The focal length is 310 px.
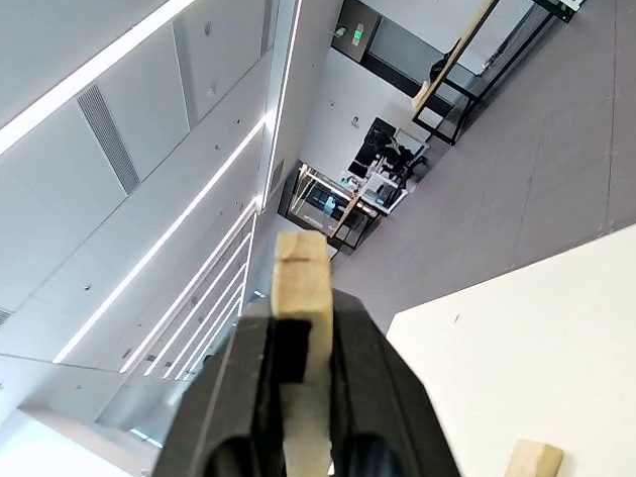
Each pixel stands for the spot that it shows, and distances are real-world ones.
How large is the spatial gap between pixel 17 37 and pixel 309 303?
2137 mm

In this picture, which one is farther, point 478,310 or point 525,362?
point 478,310

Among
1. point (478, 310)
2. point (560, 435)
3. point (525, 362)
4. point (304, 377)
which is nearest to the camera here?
point (304, 377)

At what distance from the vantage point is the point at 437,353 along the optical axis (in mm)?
556

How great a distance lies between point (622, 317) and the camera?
29.6 cm

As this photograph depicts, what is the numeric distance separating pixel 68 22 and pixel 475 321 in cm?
222.8

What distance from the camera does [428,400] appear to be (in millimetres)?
59

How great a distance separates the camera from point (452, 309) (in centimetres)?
59.2

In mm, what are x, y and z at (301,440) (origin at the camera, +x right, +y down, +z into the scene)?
(-5, 56, 80)

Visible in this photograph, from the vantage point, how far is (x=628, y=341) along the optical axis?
0.28 m

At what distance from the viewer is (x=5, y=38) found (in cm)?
137.1

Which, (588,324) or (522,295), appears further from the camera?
(522,295)

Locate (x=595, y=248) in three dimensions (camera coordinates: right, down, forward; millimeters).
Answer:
(336, 12, 377)

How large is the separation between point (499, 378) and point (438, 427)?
42.9 centimetres

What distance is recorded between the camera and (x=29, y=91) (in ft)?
5.14

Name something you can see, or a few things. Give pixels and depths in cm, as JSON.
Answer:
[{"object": "leg", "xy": [302, 286], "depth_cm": 7.2}]

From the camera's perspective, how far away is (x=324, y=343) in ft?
0.23

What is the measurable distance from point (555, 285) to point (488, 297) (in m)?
0.12
